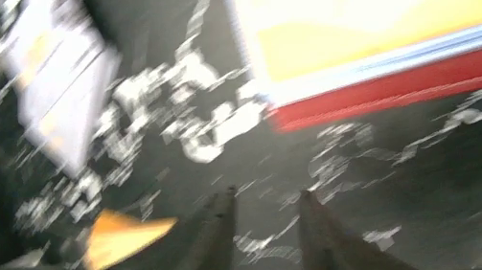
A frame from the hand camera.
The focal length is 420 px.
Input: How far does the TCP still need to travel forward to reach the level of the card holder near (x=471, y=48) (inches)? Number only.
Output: 1.1
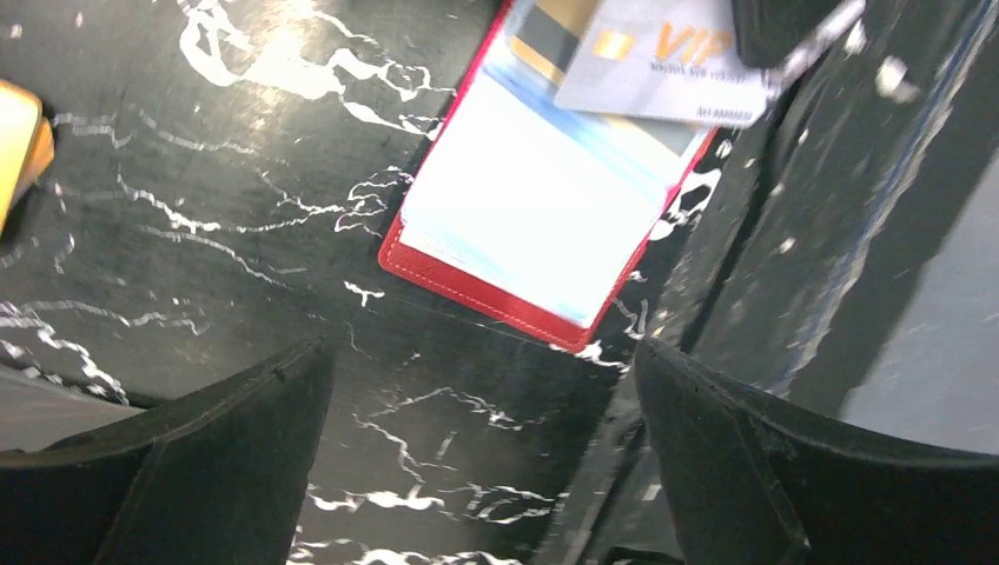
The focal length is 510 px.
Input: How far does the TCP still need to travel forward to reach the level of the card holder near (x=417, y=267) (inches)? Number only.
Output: 2.0
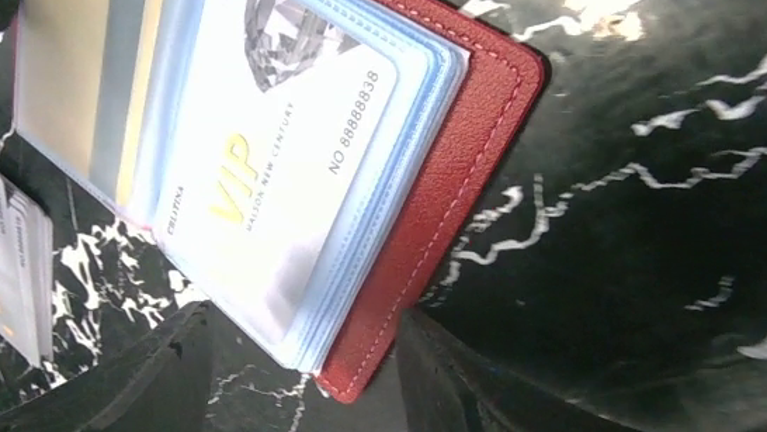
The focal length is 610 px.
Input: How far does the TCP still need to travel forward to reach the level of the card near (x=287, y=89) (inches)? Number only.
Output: 1.3
